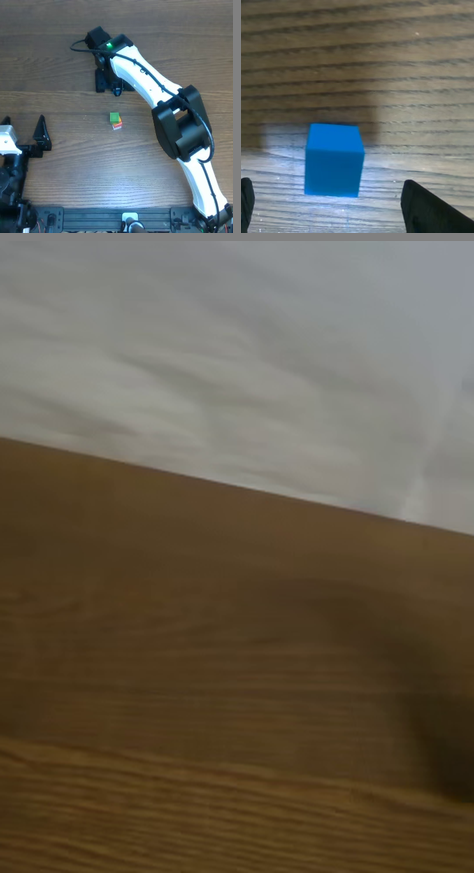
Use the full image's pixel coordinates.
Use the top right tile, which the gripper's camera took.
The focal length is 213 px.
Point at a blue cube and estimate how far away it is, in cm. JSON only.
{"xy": [333, 169], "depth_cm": 9.3}
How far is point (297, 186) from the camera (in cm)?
13.0
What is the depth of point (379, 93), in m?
0.111
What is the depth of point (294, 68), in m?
0.104
